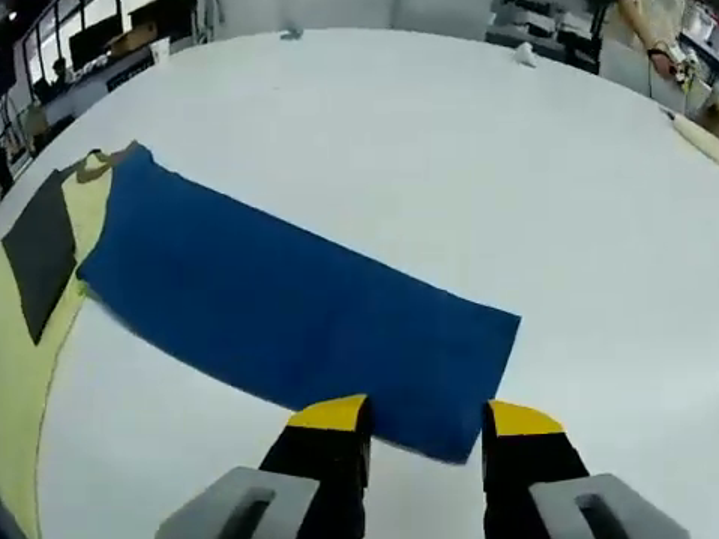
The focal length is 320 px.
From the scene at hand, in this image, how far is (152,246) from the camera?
0.219 m

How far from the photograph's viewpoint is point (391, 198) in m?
0.242

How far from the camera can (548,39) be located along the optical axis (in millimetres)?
1321

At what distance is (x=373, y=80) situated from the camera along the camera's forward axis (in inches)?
16.73

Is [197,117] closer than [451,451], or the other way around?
[451,451]

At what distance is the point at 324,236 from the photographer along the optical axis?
0.219 m

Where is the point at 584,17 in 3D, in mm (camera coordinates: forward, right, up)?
(1237, 1456, 1770)

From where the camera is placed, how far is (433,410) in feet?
0.465

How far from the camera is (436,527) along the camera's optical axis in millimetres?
106

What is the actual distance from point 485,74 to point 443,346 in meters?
0.544

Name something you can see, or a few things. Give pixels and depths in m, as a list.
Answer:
- long blue cloth [293,295]: 0.188 m

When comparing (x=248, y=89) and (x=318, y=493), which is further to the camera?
(x=248, y=89)

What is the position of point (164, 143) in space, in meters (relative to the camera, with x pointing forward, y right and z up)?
(0.335, -0.263, 0.156)

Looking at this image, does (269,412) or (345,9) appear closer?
(269,412)

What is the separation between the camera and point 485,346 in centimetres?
16.1

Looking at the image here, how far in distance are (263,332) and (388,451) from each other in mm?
92

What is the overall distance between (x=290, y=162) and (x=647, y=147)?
55.3 centimetres

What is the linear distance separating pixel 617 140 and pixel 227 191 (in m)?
0.530
